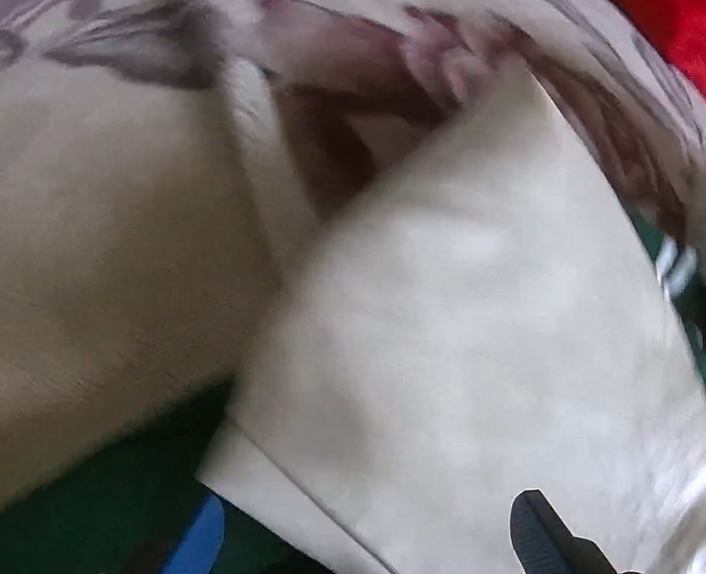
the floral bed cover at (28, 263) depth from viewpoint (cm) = 17.7
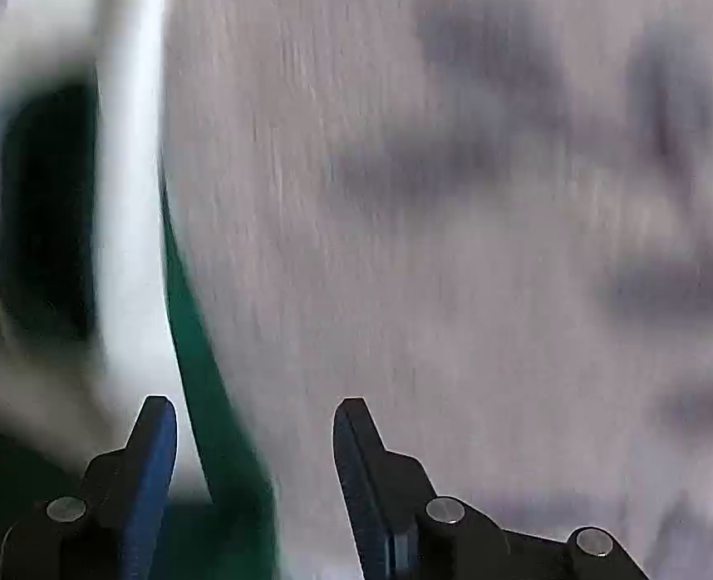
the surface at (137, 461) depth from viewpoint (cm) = 8.8
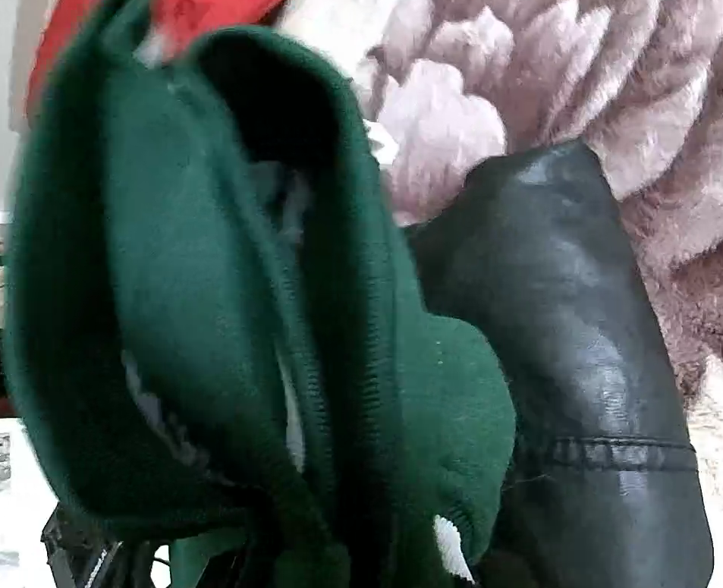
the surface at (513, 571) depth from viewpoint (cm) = 7.6
